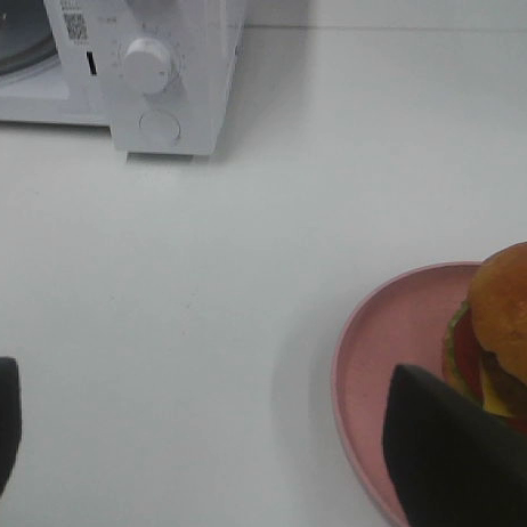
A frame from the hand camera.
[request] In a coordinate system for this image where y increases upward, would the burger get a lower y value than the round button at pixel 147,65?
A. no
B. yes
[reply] B
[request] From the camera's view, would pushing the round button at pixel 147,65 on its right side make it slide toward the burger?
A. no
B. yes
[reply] A
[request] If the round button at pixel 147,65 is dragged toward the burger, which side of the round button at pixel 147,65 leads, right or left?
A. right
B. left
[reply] A
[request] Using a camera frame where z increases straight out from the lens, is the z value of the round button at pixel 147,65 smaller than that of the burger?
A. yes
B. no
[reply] B
